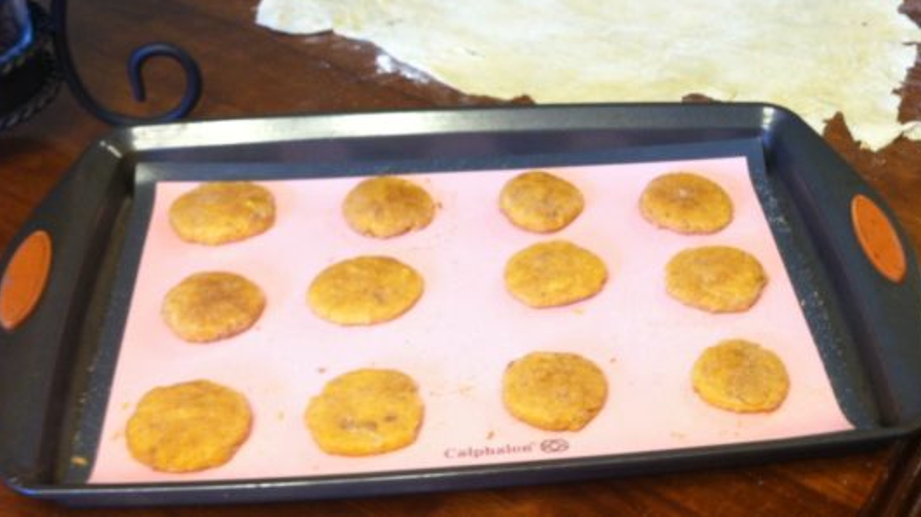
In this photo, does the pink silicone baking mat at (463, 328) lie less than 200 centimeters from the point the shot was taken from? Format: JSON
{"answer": true}

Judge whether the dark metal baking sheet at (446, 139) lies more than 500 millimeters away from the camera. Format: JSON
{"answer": true}

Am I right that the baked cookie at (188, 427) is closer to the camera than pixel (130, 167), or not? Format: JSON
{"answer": true}

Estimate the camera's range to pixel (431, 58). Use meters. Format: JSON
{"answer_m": 1.256}

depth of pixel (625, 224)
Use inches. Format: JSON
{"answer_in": 42.4}

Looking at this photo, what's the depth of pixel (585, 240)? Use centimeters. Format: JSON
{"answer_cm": 106.4}

